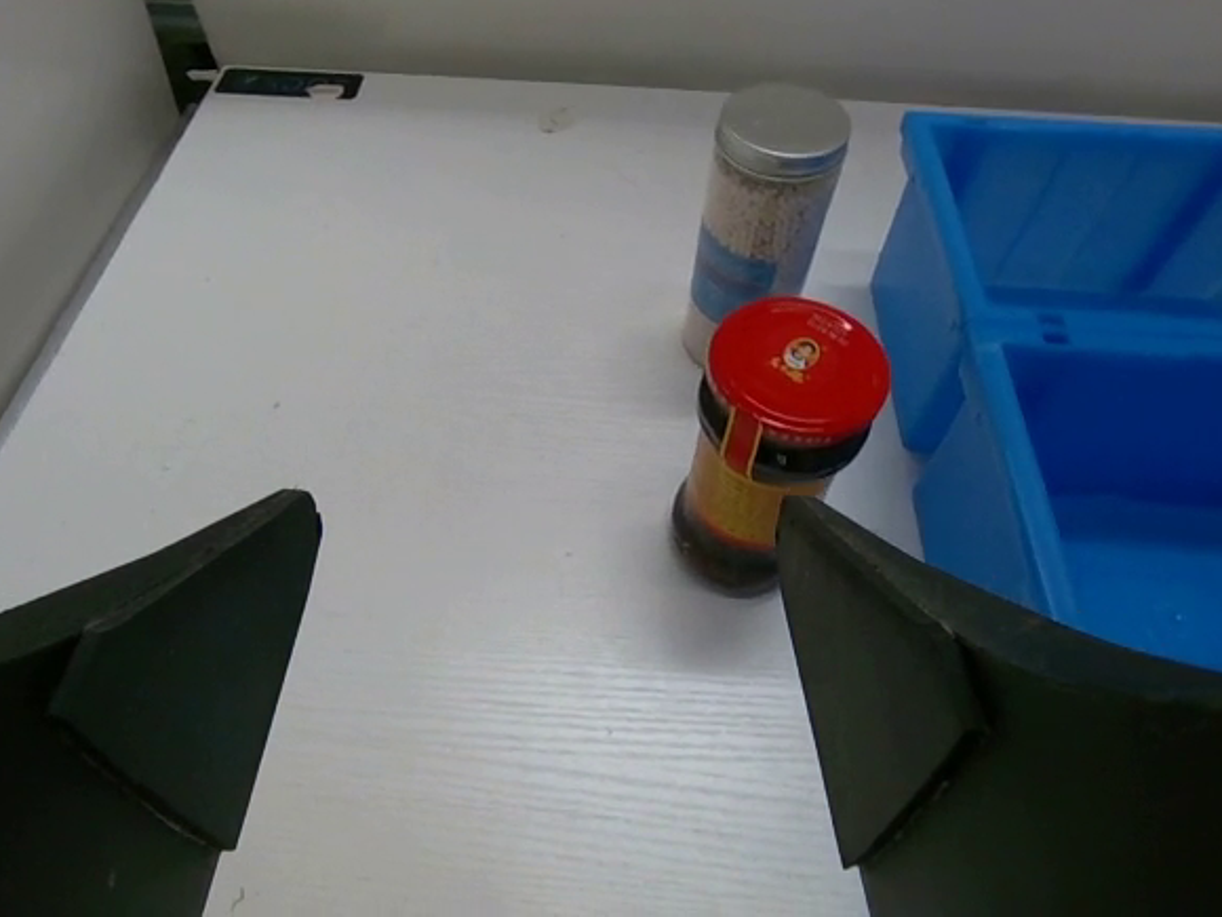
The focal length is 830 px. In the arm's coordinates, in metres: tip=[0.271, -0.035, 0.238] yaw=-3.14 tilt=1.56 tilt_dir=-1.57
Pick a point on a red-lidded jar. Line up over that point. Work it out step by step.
Red-lidded jar: at (791, 399)
Going straight down, the gripper lands at: (534, 818)
Error right in the image ≈ 0.084 m
Error up in the image ≈ 0.107 m
Image right, in the arm's axes = (cos(yaw), sin(yaw)) = (cos(-3.14), sin(-3.14)) = (-1.000, -0.002)
Image up, in the arm's axes = (-sin(yaw), cos(yaw)) = (0.002, -1.000)
Move = error right · image right + error up · image up = 0.084 · (-1.000, -0.002) + 0.107 · (0.002, -1.000) = (-0.084, -0.107) m
Target = tip + move = (0.271, -0.035) + (-0.084, -0.107) = (0.187, -0.142) m
Length of the move = √((-0.084)² + (-0.107)²) = 0.136 m
Lined up before moving (within 0.02 m)? 0.136 ≥ 0.02, so no
